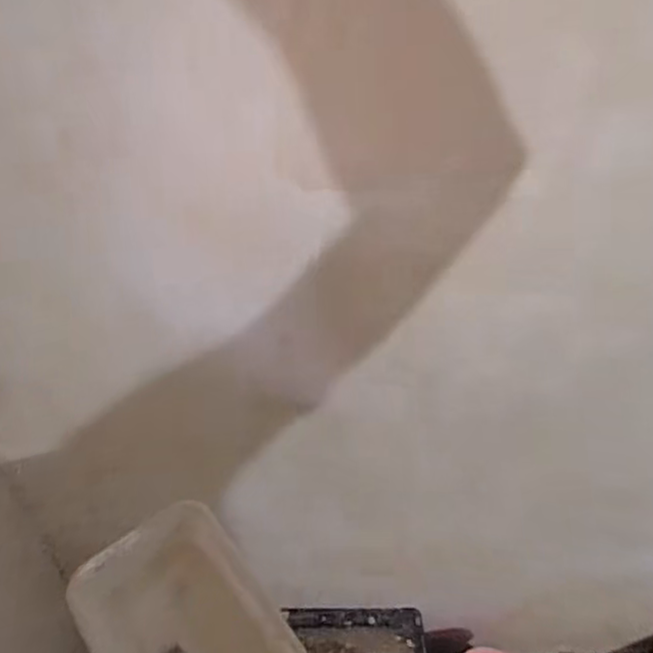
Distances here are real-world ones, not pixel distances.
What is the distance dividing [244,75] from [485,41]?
6.48 inches

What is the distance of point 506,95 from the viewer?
1.271 feet

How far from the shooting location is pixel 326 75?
1.232 ft

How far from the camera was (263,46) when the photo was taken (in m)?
0.36

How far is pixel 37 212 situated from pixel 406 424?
0.46 meters

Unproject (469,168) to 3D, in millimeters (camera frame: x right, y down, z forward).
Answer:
(112, -125, 432)

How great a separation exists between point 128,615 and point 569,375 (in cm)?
47.3

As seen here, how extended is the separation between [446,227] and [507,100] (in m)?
0.12

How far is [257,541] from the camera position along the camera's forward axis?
3.014 ft

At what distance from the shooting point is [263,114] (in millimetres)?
397

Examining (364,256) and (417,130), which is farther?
(364,256)

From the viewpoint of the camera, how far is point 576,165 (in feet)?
1.42

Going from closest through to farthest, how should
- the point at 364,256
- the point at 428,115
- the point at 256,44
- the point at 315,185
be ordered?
the point at 256,44 → the point at 428,115 → the point at 315,185 → the point at 364,256

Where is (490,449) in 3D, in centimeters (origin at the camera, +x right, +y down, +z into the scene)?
(20.0, 14.2, 72.7)

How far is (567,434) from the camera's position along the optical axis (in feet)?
2.29

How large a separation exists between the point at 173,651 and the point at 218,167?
369 millimetres

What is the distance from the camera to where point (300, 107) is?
1.290ft

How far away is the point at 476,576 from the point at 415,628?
144 millimetres

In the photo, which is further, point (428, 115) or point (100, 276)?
point (100, 276)

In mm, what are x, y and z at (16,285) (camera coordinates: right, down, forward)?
(-280, -41, 518)

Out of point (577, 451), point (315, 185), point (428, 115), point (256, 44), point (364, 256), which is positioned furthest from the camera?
point (577, 451)

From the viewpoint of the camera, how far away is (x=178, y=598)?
0.49m

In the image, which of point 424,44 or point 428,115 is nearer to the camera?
point 424,44
